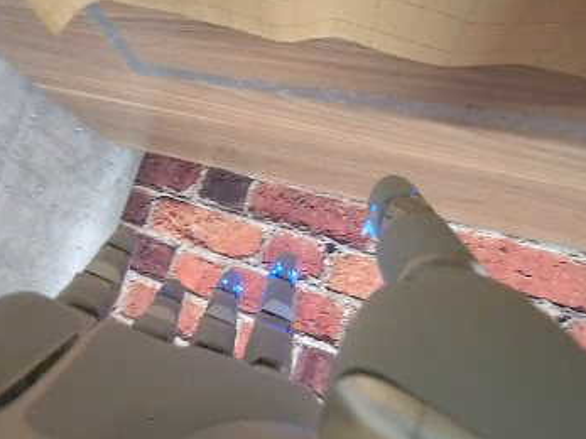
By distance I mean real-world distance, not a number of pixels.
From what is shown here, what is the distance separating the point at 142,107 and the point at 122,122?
0.319 ft

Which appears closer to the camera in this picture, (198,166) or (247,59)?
(247,59)

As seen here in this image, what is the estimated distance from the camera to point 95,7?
31.0 centimetres

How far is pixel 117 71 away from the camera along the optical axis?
0.403m

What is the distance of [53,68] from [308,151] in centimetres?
32.2

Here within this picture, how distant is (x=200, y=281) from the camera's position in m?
0.582

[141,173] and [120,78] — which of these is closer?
[120,78]

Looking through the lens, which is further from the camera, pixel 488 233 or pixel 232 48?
pixel 488 233

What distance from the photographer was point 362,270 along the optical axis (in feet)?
1.839

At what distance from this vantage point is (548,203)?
1.407 feet

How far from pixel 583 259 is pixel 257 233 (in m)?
0.425

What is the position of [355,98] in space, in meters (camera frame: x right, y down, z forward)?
(0.049, -0.092, 0.338)

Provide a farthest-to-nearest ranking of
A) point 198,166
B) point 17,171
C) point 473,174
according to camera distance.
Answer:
point 198,166 → point 17,171 → point 473,174

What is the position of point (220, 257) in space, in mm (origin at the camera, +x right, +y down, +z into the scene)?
(-119, 58, 589)

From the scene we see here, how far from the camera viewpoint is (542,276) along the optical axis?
20.80 inches

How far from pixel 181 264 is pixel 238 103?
29.2 centimetres

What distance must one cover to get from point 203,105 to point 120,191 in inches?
12.60

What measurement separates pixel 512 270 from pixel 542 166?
209 mm

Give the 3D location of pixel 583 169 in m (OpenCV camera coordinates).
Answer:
(0.237, -0.035, 0.355)

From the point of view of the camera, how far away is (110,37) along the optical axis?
34.4cm

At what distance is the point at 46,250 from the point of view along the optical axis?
22.50 inches

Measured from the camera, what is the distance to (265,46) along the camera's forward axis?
30.1cm

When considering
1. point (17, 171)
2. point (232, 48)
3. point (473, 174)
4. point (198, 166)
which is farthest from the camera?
point (198, 166)
